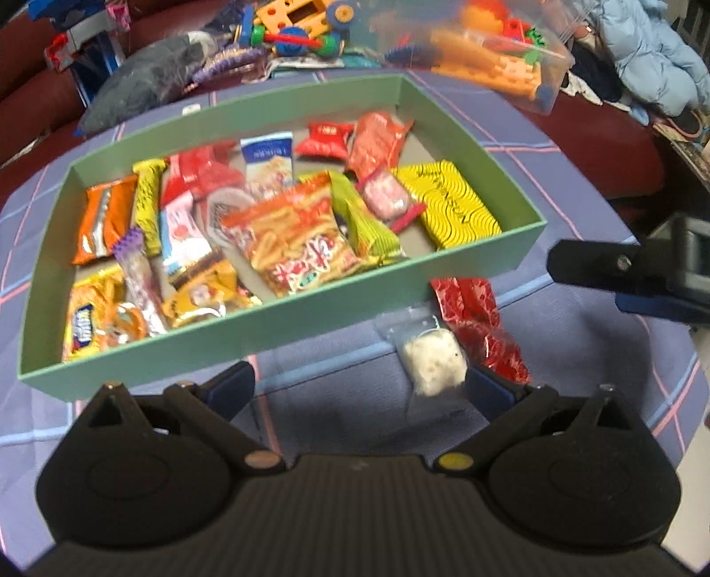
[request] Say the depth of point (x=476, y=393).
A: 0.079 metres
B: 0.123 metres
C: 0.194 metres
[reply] B
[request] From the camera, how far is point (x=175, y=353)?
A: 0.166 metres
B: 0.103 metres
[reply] A
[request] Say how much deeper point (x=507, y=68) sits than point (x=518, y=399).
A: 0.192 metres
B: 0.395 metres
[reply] B
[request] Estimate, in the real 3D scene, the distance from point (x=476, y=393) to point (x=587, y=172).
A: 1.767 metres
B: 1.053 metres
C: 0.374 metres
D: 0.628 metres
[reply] D
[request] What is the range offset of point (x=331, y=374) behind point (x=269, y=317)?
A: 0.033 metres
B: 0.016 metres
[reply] A
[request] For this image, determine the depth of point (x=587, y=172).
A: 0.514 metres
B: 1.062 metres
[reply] A
